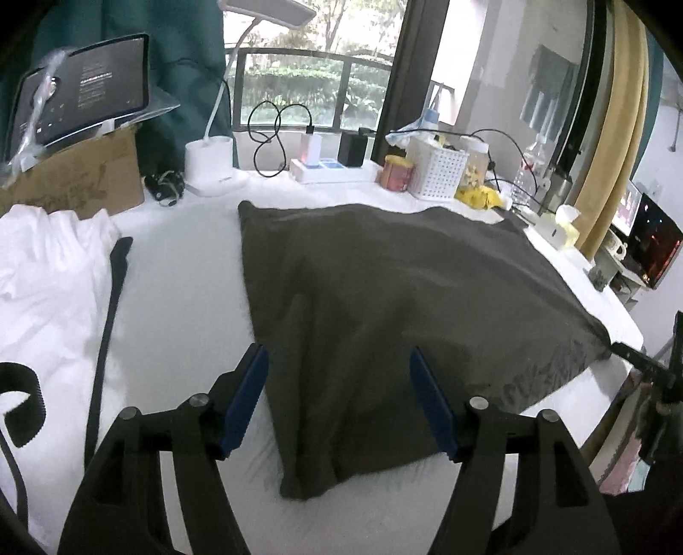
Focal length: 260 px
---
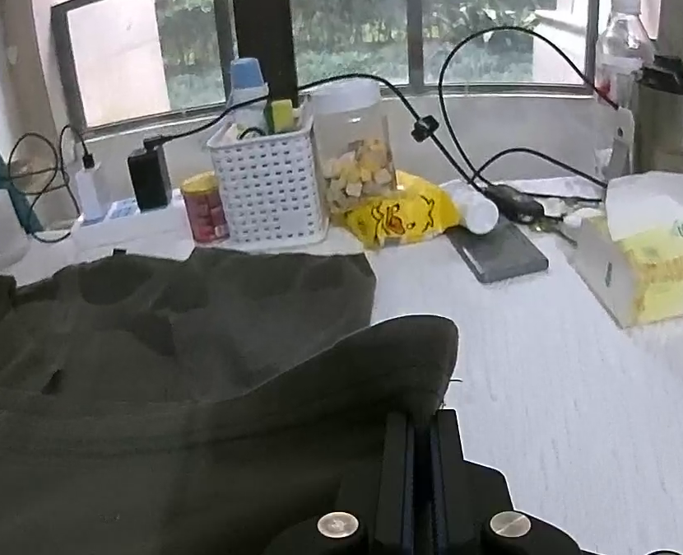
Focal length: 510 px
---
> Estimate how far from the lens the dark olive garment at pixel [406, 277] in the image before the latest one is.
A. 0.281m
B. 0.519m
A.
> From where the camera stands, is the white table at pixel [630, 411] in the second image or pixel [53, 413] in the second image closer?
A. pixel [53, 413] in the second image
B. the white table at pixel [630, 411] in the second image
B.
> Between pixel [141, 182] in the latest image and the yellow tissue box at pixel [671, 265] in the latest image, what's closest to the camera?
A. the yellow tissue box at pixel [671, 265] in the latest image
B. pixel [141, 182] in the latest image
A.
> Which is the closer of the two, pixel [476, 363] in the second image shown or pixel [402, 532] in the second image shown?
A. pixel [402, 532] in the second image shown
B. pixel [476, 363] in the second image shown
A.
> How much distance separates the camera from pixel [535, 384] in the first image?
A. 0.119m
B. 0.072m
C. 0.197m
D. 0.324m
C.
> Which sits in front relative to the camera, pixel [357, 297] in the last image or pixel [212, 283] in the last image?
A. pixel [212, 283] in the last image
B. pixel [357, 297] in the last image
B.
